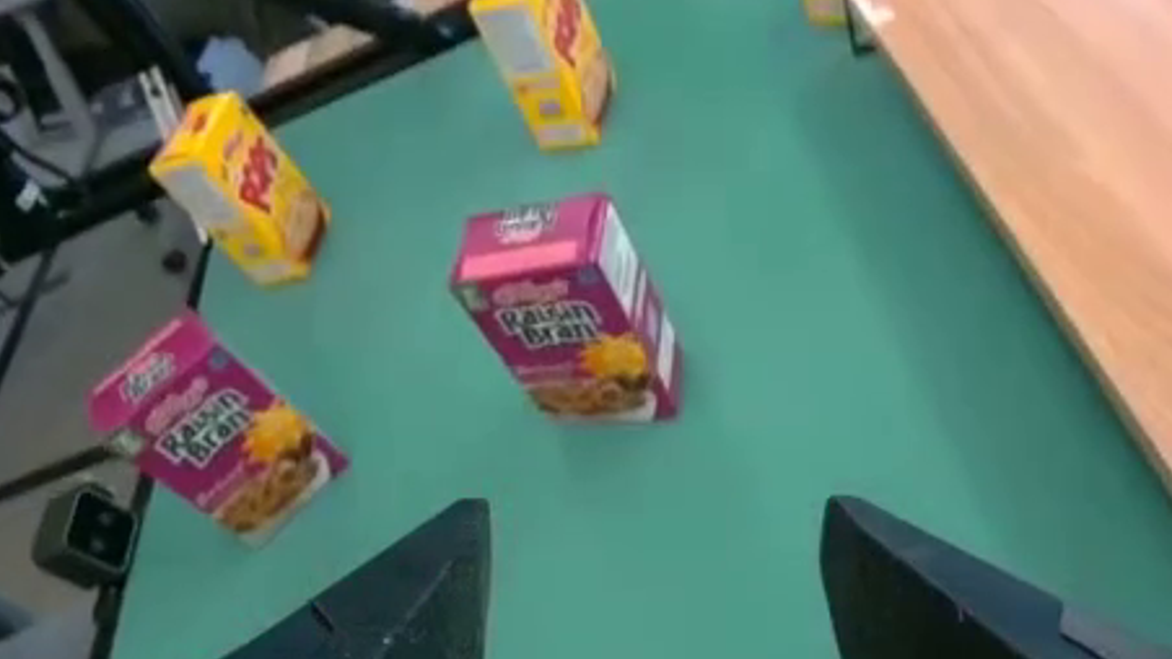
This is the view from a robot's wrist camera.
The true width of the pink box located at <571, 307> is 7.9 cm.
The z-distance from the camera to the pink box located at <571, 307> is 36.6 cm.
